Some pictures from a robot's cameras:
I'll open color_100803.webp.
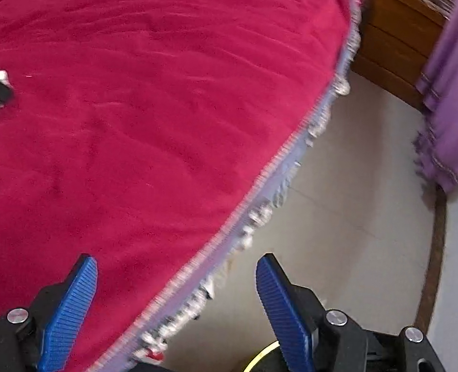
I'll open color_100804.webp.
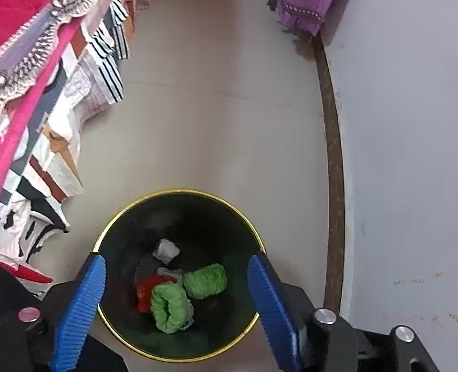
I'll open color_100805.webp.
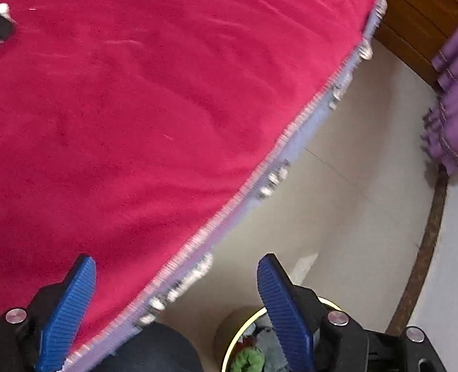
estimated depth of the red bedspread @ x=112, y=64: 21 cm
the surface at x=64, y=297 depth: 8 cm
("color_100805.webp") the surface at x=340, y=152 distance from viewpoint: 84 cm
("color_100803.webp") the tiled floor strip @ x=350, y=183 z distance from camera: 89 cm
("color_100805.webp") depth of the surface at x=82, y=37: 21 cm
